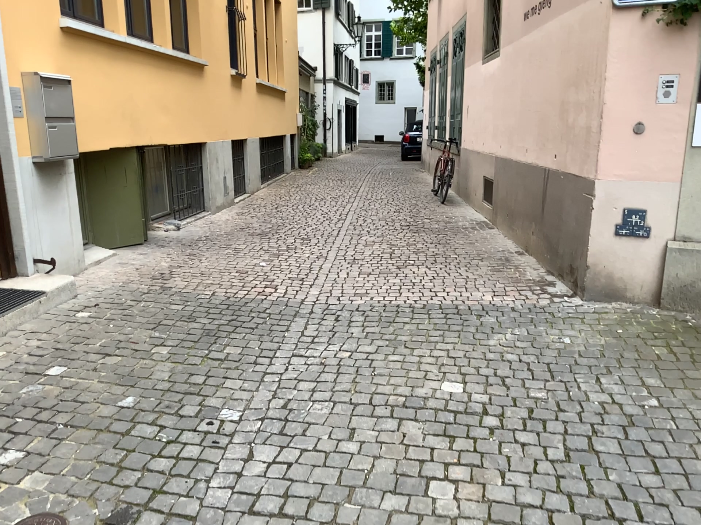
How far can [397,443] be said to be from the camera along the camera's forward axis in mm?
2572

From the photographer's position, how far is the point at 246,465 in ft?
7.99

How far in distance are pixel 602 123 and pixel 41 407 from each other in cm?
392

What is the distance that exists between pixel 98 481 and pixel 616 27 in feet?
13.5

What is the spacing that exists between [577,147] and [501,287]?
4.09ft

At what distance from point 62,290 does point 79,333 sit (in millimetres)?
920

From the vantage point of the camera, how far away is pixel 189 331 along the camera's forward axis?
390 cm

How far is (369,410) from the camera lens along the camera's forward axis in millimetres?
2867

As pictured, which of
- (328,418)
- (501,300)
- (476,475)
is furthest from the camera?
(501,300)

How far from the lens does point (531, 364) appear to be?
333 centimetres

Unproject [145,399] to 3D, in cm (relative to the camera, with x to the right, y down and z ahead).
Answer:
(-101, 69, 294)

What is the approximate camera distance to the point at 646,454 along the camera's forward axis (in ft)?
7.99

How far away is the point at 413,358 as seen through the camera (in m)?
3.48

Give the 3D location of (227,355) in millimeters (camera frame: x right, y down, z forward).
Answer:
(-714, 565, 3533)

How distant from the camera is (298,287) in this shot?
4.98m

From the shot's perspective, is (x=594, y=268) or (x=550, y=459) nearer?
(x=550, y=459)

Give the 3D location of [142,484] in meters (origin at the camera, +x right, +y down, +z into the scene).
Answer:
(-0.79, 0.87, 2.28)

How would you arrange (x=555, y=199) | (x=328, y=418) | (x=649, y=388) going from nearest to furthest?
(x=328, y=418), (x=649, y=388), (x=555, y=199)

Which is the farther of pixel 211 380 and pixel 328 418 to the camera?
pixel 211 380

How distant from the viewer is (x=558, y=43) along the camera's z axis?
4766 millimetres

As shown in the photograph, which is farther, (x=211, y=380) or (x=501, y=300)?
(x=501, y=300)

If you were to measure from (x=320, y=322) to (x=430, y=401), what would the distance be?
1379 millimetres

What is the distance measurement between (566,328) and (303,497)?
238 centimetres
